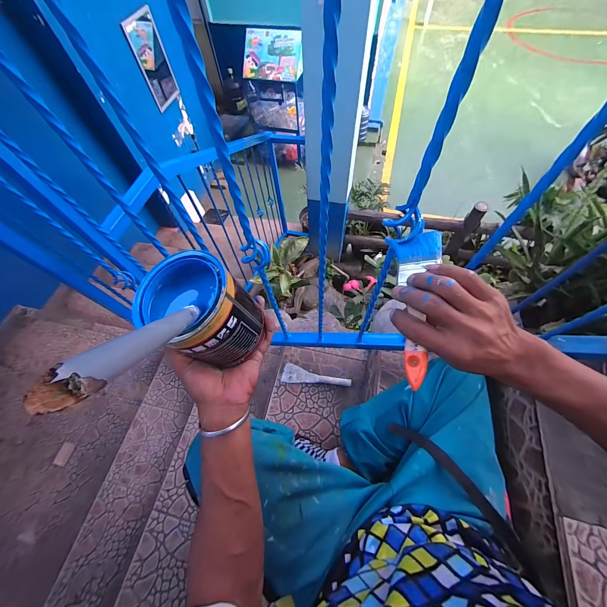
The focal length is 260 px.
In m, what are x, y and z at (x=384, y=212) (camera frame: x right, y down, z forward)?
(0.811, -0.904, 2.628)

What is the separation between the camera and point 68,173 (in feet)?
1.988

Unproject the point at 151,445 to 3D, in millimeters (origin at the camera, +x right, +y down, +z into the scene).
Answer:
(-676, 635, 1172)

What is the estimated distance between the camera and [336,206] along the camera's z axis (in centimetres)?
218.4

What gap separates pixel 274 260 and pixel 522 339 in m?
1.544

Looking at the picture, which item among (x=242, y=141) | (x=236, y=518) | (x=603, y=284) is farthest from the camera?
(x=242, y=141)

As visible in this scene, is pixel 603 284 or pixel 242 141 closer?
pixel 603 284

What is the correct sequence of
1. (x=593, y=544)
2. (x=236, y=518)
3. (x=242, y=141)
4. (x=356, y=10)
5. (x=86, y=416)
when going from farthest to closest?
(x=242, y=141) > (x=86, y=416) > (x=356, y=10) > (x=593, y=544) > (x=236, y=518)

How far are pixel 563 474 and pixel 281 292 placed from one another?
1.348m

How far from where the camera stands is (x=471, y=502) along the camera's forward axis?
493mm

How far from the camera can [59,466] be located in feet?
4.426

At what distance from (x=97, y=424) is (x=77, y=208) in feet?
4.393

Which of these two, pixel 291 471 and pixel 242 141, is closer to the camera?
pixel 291 471

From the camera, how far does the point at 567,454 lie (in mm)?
532

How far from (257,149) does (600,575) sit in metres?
2.148

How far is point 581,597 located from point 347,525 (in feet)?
1.321

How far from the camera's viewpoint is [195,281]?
369 millimetres

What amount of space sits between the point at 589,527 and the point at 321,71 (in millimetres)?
1961

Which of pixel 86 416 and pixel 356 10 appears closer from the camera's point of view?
pixel 356 10

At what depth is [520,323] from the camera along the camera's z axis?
2.501 ft

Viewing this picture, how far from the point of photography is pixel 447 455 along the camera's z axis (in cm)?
53.1

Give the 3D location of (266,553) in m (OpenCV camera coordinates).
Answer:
(-0.053, 0.354, 0.374)

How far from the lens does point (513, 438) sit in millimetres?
627
